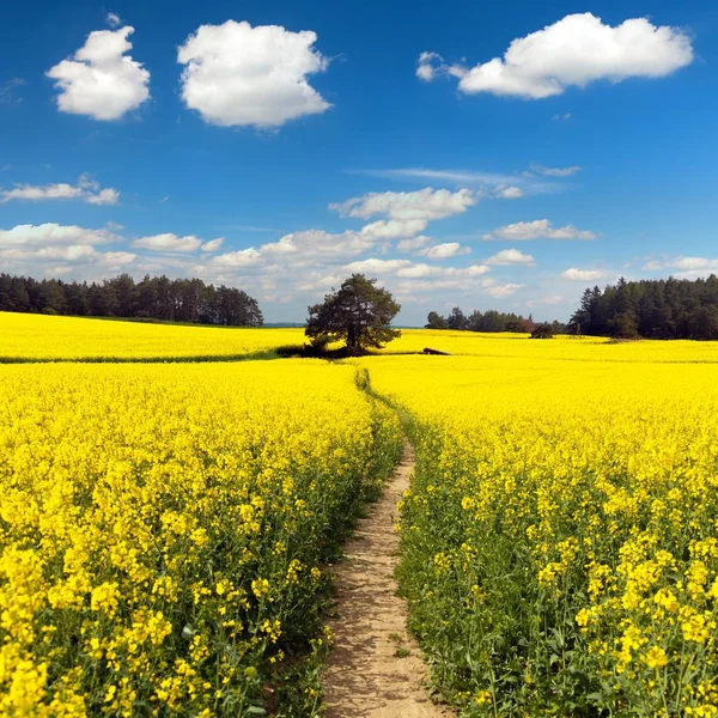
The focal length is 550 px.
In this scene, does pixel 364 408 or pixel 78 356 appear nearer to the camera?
pixel 364 408

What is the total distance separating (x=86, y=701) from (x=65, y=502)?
8.59ft

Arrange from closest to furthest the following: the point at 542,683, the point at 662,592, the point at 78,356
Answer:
the point at 662,592 < the point at 542,683 < the point at 78,356

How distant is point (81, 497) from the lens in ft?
24.9

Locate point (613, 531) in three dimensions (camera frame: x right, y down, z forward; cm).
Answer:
(307, 209, 670)

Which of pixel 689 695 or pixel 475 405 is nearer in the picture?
pixel 689 695

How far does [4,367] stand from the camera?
1049 inches

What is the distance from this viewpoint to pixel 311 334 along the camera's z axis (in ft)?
194

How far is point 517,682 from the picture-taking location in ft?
16.6

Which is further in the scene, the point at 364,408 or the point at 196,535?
the point at 364,408

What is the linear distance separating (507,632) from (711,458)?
21.0ft

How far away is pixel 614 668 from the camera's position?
14.1ft

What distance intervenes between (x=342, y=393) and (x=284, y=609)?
17.8 m

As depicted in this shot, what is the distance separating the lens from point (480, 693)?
4.46 metres

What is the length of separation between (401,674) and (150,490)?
12.6ft

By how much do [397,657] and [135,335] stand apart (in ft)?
160

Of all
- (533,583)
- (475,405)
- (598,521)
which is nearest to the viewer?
(533,583)

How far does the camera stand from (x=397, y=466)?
53.9 feet

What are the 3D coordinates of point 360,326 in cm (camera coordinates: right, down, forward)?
(19, -353, 5959)

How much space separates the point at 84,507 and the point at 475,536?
5.12 m

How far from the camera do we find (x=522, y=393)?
78.5 feet

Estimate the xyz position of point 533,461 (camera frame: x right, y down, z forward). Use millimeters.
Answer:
(3305, 1942, 10531)

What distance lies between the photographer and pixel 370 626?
6.98 m
